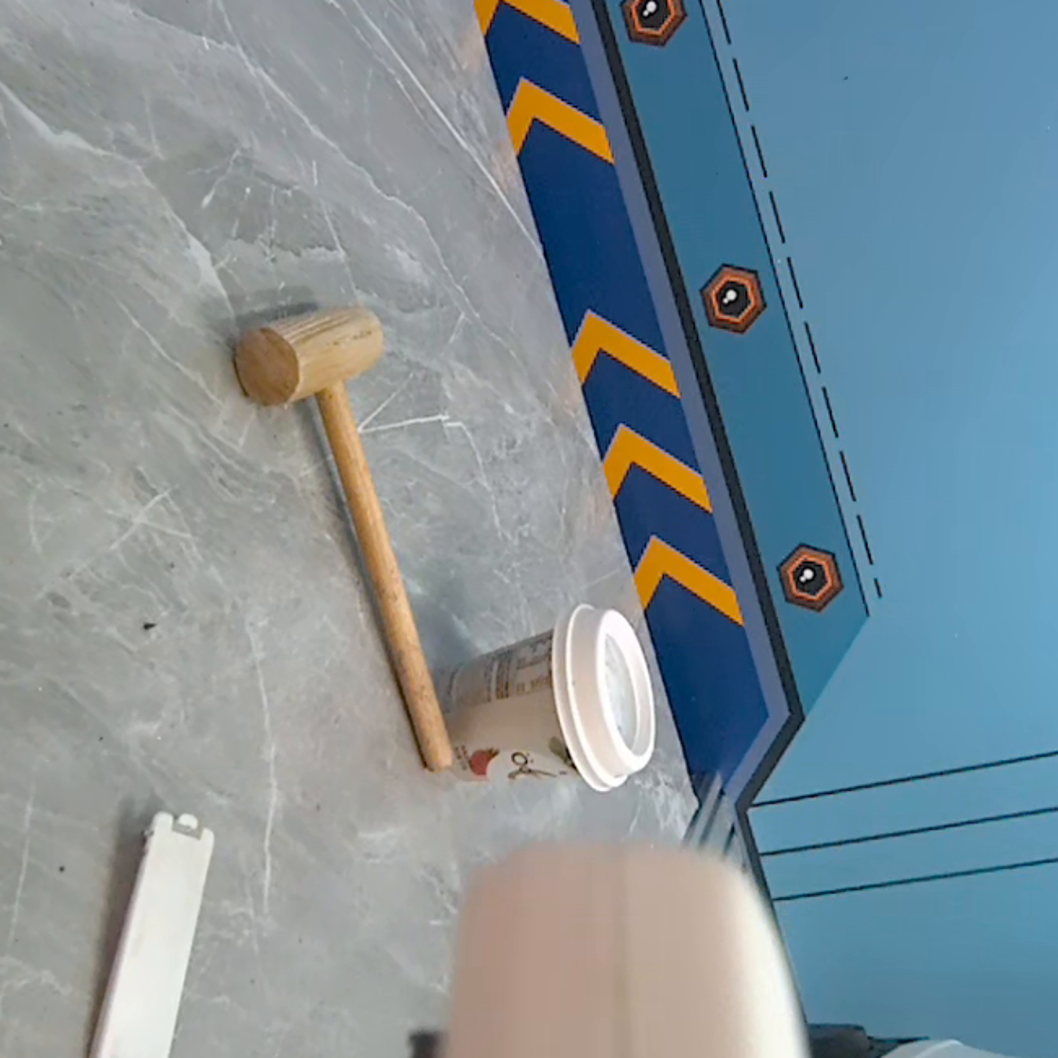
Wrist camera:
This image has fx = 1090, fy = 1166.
The paper cup is placed, relative to the wooden mallet, to the right in this shot.
Along the image's vertical axis, the paper cup is displaced from the wooden mallet in this direction: down.
